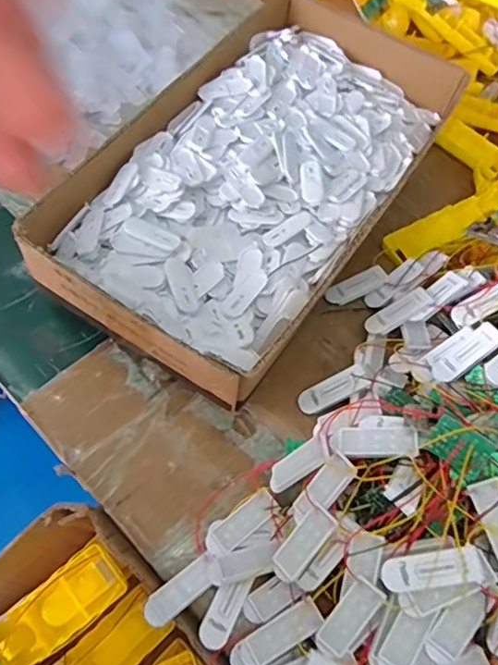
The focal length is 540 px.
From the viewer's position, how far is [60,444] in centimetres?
40.9

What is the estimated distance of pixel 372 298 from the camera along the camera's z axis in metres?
0.48

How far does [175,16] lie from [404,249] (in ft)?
1.29

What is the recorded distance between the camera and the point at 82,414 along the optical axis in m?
0.42

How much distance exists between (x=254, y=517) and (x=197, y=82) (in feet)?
1.29

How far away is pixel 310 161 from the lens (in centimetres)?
50.3

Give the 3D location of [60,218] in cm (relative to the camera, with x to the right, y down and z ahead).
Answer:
(-15.0, -9.0, 42.8)

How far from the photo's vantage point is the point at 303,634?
0.34m

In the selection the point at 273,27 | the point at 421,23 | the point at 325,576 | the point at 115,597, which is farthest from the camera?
the point at 421,23

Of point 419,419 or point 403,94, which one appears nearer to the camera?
point 419,419

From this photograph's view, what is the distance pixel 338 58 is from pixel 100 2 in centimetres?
27.3

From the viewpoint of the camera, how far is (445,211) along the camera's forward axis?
0.52 meters

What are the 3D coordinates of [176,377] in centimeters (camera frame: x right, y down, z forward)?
(-6.0, 3.8, 44.2)

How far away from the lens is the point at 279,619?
0.35 metres

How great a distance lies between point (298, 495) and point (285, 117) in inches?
14.04

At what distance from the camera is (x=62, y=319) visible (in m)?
0.46

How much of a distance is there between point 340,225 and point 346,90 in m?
0.18

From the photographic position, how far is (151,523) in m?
0.39

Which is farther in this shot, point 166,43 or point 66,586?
point 166,43

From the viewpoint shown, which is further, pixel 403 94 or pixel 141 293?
pixel 403 94

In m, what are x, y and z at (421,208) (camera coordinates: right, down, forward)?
(0.177, -0.126, 0.557)

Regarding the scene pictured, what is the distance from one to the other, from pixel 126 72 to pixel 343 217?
306 mm

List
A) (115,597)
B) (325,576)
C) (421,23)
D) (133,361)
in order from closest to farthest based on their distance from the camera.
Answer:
1. (325,576)
2. (115,597)
3. (133,361)
4. (421,23)
